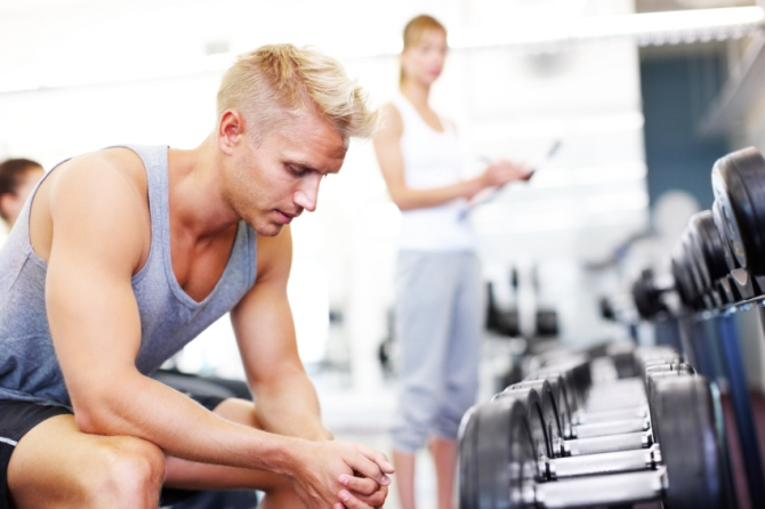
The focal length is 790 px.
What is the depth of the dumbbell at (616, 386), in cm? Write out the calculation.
Edges: (536, 376), (696, 384)
Actual span ≈ 35.7 cm
Span in pixels = sqrt((696 - 536)^2 + (384 - 376)^2) = 160 px
Distance from the camera = focal length * actual span / span in pixels = 790 * 35.7 / 160 = 176.3 cm
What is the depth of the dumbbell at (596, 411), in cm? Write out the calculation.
Edges: (506, 389), (692, 371)
Actual span ≈ 31.1 cm
Span in pixels = sqrt((692 - 506)^2 + (389 - 371)^2) = 187 px
Distance from the camera = focal length * actual span / span in pixels = 790 * 31.1 / 187 = 131.4 cm
